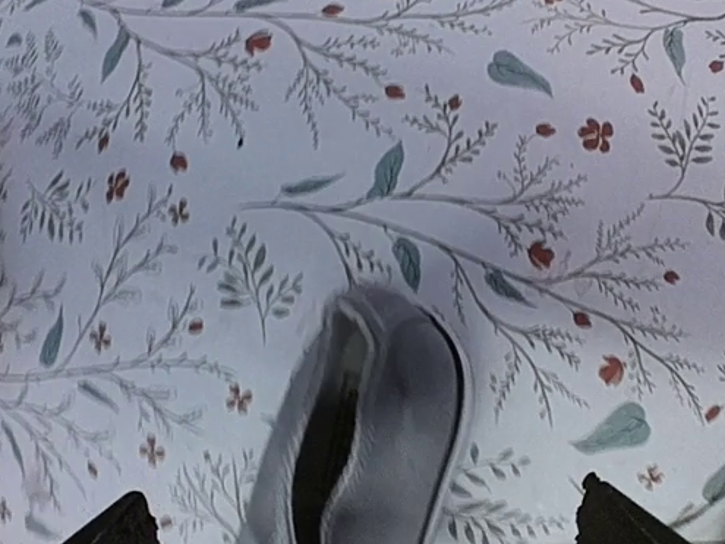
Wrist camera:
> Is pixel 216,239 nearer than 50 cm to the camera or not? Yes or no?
Yes
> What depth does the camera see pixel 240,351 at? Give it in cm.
About 21.1 cm
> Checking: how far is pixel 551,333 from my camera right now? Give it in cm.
About 18.8 cm
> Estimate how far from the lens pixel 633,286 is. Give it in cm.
About 18.4 cm
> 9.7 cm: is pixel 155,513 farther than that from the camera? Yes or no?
Yes
